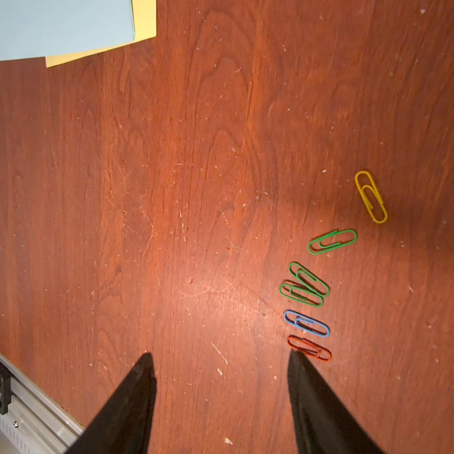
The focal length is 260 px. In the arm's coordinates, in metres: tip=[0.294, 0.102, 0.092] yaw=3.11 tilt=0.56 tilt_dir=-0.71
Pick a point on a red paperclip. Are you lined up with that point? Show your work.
Red paperclip: at (316, 349)
Spot straight below the gripper: (281, 289)
Gap right in the image ~ 0.024 m
Gap up in the image ~ -0.032 m
Image right, in the arm's axes = (cos(yaw), sin(yaw)) = (cos(3.11), sin(3.11)) = (-1.000, 0.032)
Image up, in the arm's axes = (-sin(yaw), cos(yaw)) = (-0.032, -1.000)
Move = gap right * image right + gap up * image up = 0.024 * (-1.000, 0.032) + (-0.032) * (-0.032, -1.000) = (-0.023, 0.033) m
New position = tip + move = (0.294, 0.102) + (-0.023, 0.033) = (0.271, 0.135) m
Distance to move = sqrt((-0.023)**2 + 0.033**2) = 0.040 m
Lined up (within 0.02 m)? 0.040 >= 0.02, so no
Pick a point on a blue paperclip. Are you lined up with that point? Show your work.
Blue paperclip: at (303, 322)
Spot straight below the gripper: (281, 289)
Gap right in the image ~ 0.015 m
Gap up in the image ~ -0.019 m
Image right, in the arm's axes = (cos(yaw), sin(yaw)) = (cos(3.11), sin(3.11)) = (-1.000, 0.032)
Image up, in the arm's axes = (-sin(yaw), cos(yaw)) = (-0.032, -1.000)
Move = gap right * image right + gap up * image up = 0.015 * (-1.000, 0.032) + (-0.019) * (-0.032, -1.000) = (-0.014, 0.019) m
New position = tip + move = (0.294, 0.102) + (-0.014, 0.019) = (0.280, 0.121) m
Distance to move = sqrt((-0.014)**2 + 0.019**2) = 0.024 m
Lined up (within 0.02 m)? 0.024 >= 0.02, so no
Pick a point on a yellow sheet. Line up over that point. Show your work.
Yellow sheet: at (144, 14)
Spot straight below the gripper: (281, 289)
Gap right in the image ~ -0.110 m
Gap up in the image ~ 0.186 m
Image right, in the arm's axes = (cos(yaw), sin(yaw)) = (cos(3.11), sin(3.11)) = (-1.000, 0.032)
Image up, in the arm's axes = (-sin(yaw), cos(yaw)) = (-0.032, -1.000)
Move = gap right * image right + gap up * image up = -0.110 * (-1.000, 0.032) + 0.186 * (-0.032, -1.000) = (0.104, -0.190) m
New position = tip + move = (0.294, 0.102) + (0.104, -0.190) = (0.398, -0.088) m
Distance to move = sqrt(0.104**2 + (-0.190)**2) = 0.217 m
Lined up before moving (within 0.02 m)? 0.217 >= 0.02, so no
